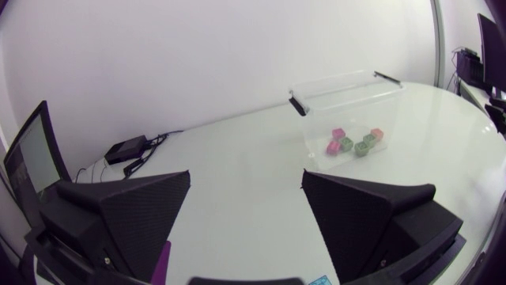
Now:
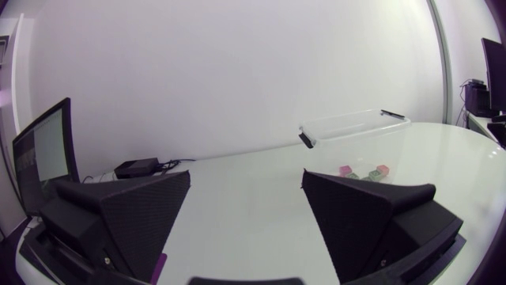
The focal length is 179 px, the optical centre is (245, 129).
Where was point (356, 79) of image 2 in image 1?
[345, 36]
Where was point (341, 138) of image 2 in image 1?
[336, 105]
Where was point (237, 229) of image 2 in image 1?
[234, 203]
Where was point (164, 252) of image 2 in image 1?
[168, 240]
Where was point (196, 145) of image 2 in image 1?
[182, 115]
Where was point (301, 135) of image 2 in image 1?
[292, 100]
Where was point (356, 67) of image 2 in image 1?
[344, 24]
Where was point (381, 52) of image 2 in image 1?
[370, 10]
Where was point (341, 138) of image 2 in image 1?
[335, 106]
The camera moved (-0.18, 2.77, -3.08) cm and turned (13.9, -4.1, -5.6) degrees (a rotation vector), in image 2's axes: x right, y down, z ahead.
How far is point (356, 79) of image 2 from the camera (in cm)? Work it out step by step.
In image 1: (345, 36)
Lens distortion: too large to triangulate
Estimated depth: about 72.1 cm
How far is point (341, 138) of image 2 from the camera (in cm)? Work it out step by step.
In image 1: (335, 106)
Lens distortion: too large to triangulate
Estimated depth: about 31.6 cm
